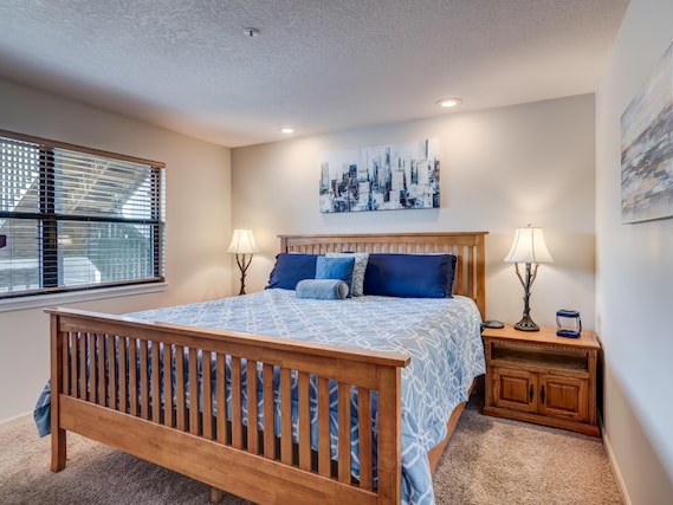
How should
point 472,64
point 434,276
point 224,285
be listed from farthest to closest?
point 224,285, point 434,276, point 472,64

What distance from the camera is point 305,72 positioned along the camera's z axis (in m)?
2.52

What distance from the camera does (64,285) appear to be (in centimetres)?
301

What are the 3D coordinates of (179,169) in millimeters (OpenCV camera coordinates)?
(-1582, -836, 3907)

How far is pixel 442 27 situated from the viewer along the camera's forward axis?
1.96m

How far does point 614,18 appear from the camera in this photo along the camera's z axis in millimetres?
1865

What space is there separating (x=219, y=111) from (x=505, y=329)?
9.56ft

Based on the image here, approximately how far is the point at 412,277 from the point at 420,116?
4.77ft

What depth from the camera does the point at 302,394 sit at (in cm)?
142

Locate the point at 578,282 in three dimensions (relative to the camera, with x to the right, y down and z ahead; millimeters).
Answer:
(1873, 228, 2898)

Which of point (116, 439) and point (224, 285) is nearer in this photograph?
point (116, 439)

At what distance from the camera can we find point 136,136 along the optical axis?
3.50 meters

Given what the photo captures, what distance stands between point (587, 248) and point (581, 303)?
42cm

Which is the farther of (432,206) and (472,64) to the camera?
(432,206)

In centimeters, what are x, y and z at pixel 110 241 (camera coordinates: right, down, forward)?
(-195, -9, 337)

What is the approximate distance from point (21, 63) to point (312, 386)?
2664 millimetres

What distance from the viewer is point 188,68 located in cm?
247

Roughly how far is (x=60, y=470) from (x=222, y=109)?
2.67 meters

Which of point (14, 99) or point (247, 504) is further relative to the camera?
point (14, 99)

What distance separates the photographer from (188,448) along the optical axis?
1.68 meters

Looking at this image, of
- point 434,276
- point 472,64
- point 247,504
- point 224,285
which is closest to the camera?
point 247,504

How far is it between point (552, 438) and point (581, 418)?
0.25 meters

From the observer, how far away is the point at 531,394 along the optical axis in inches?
102
